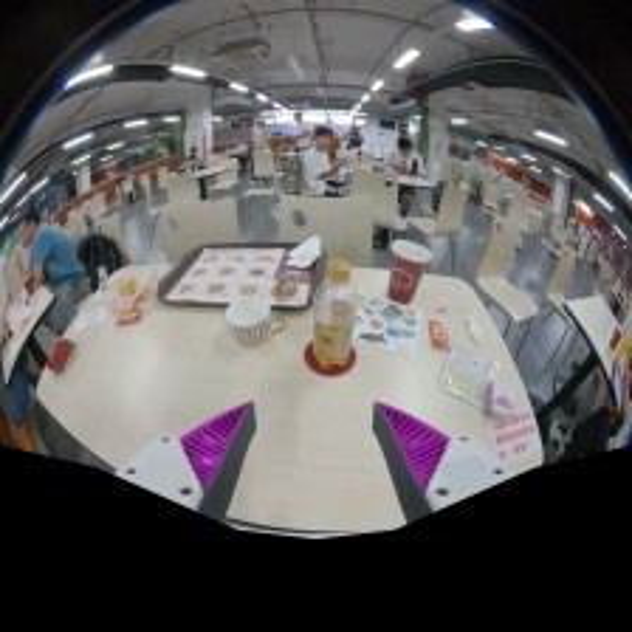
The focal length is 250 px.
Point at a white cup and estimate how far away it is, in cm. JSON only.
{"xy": [252, 320], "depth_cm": 42.1}
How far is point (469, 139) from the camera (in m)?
4.53
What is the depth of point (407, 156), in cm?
219.9
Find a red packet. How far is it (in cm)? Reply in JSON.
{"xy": [438, 339], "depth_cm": 46.0}
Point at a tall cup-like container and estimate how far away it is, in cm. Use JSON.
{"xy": [337, 297], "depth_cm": 31.9}
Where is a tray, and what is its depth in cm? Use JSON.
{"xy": [317, 272], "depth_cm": 57.7}
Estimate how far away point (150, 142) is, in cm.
470.1
